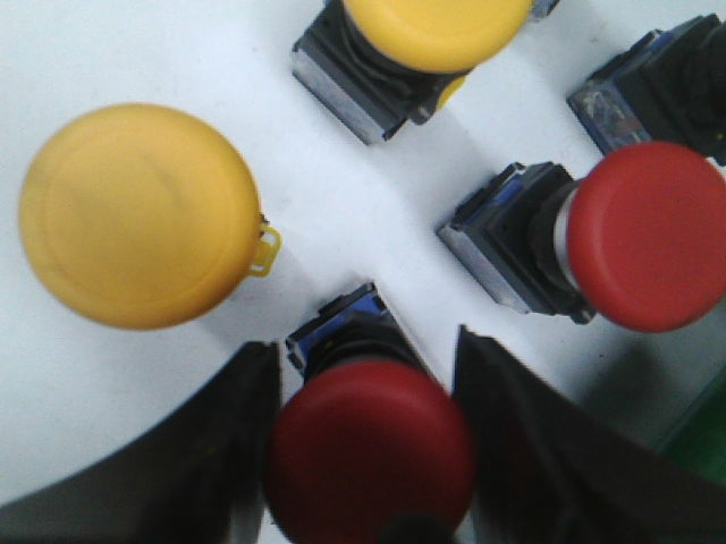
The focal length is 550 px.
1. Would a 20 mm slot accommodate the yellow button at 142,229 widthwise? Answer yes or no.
No.
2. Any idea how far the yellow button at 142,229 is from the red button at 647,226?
94 mm.
